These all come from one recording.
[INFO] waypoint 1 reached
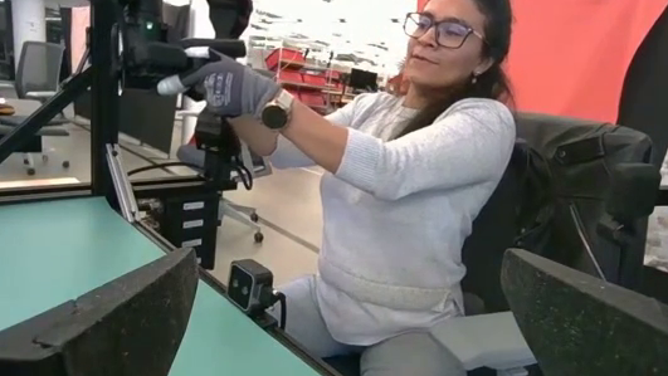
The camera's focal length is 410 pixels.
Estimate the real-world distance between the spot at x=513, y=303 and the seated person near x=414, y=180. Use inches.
18.3
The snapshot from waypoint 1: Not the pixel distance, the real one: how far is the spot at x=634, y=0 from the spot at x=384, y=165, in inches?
40.6
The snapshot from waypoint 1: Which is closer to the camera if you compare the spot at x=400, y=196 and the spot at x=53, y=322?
spot at x=53, y=322
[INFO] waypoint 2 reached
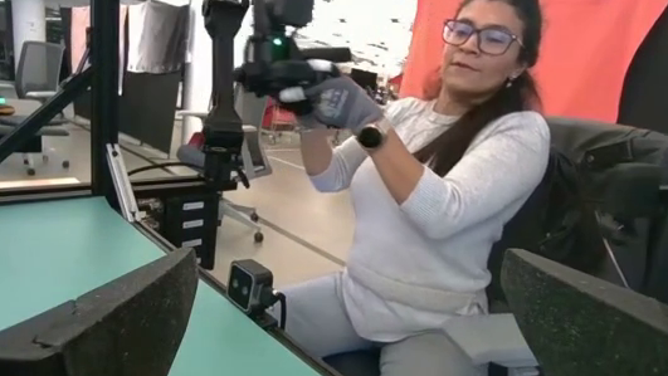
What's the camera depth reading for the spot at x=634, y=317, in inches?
2.8
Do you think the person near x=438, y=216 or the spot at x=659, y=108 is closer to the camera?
person near x=438, y=216
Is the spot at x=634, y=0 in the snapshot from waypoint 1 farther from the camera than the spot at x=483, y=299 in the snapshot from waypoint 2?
yep
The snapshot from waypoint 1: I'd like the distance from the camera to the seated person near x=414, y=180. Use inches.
22.2
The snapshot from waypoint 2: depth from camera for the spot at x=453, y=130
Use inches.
27.2
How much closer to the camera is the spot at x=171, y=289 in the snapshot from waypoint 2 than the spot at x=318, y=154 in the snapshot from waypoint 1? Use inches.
18.3
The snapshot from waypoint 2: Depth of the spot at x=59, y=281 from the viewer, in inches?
17.2
